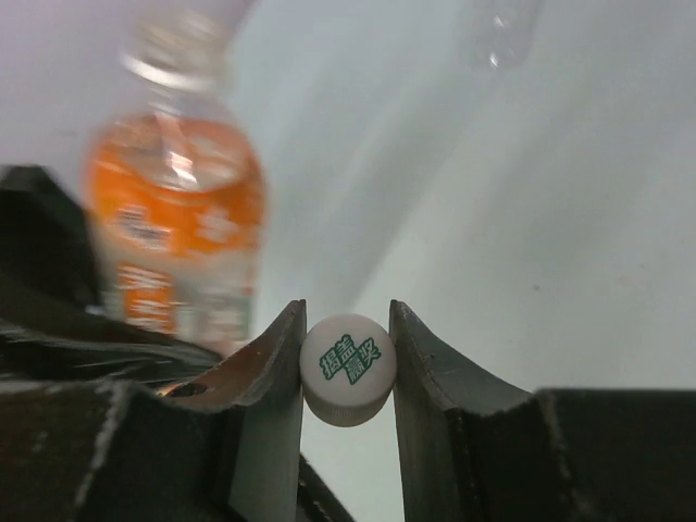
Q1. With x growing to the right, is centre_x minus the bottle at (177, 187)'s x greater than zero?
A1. yes

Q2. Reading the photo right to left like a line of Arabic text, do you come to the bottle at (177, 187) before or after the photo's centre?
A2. after

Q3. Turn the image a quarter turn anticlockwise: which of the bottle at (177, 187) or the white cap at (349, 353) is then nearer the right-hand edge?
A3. the white cap

